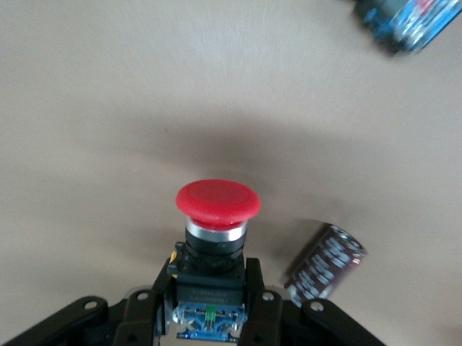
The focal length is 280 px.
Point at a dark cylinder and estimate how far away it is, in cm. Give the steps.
Position in the image: (325, 262)
Edge pixels: (301, 250), (338, 283)
Span in the image = √((338 - 301)² + (283 - 250)²) = 50 px
True span ≈ 3.6 cm
Distance = focal length × true span / span in the image = 280 × 3.6 / 50 = 20.2 cm
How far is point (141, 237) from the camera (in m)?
0.218
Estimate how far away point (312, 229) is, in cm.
21.1
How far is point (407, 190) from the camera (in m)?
0.199
